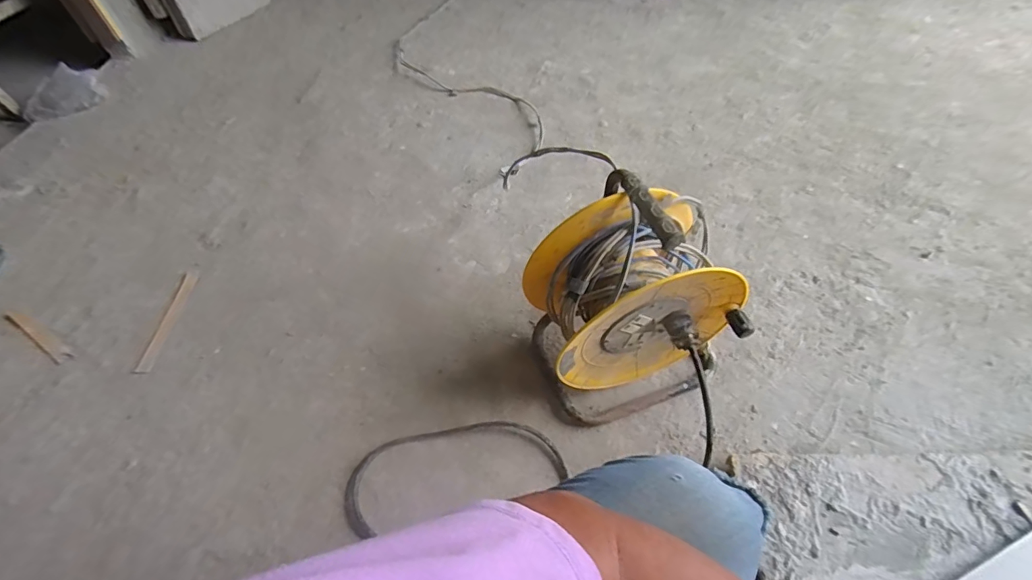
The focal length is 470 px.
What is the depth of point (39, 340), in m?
0.94
